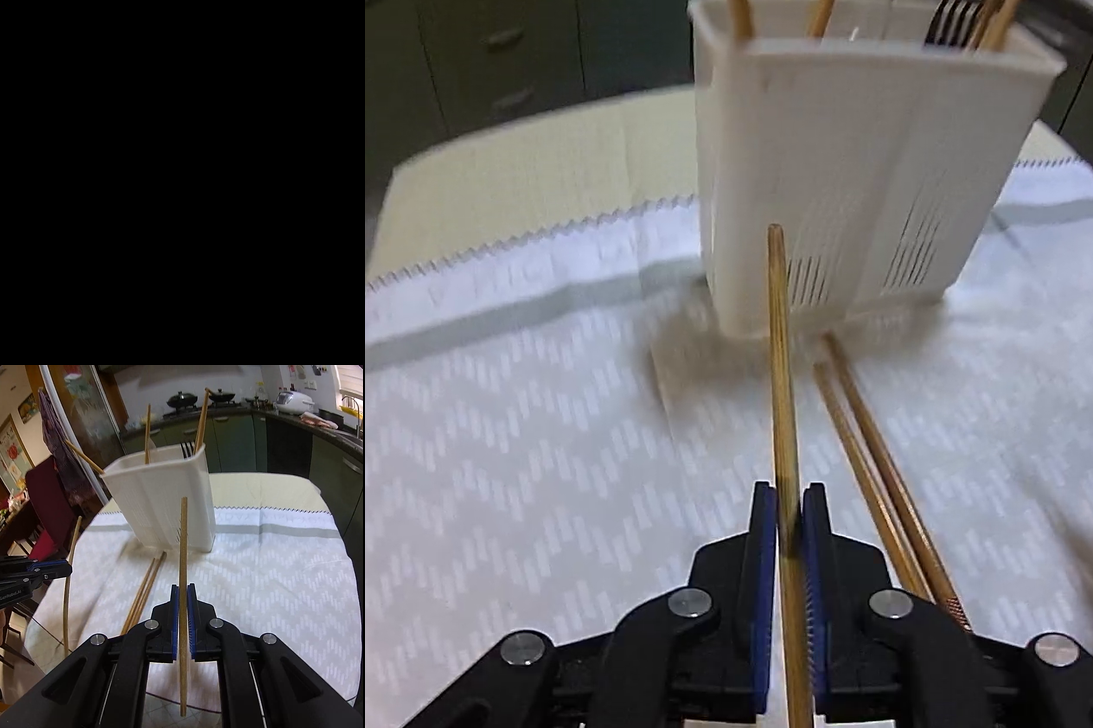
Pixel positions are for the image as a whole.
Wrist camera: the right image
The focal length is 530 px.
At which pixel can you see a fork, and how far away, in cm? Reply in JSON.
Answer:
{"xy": [950, 20], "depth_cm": 19.0}

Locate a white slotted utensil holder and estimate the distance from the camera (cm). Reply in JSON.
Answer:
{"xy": [858, 149], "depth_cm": 18.1}

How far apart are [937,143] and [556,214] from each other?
0.24 meters

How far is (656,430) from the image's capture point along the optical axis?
9.64 inches

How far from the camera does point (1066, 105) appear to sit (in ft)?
2.30

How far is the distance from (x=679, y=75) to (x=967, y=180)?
1834 millimetres

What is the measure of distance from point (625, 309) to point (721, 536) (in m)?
0.13

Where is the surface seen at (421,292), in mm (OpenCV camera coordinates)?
(-193, -44, 293)

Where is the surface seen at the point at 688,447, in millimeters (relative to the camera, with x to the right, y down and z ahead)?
(-19, 38, 240)

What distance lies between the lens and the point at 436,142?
1386 millimetres

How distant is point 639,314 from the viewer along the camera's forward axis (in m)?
0.28

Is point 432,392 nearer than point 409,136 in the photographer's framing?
Yes

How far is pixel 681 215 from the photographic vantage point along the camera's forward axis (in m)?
0.33

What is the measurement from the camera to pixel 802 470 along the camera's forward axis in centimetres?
23.3

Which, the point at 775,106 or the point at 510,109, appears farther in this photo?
the point at 510,109

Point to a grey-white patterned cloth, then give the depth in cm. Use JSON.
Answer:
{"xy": [514, 426], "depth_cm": 24.4}

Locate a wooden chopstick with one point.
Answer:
(782, 357)

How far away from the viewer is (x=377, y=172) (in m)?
1.32

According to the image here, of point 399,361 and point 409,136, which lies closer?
point 399,361

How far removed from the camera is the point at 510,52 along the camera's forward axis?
4.260 ft

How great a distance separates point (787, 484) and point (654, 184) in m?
0.28
